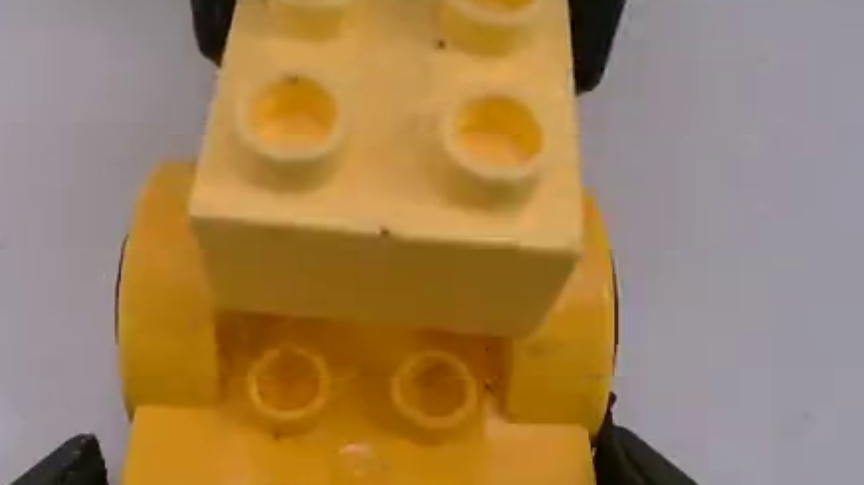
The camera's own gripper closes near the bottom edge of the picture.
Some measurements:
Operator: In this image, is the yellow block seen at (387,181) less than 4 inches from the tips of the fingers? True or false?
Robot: True
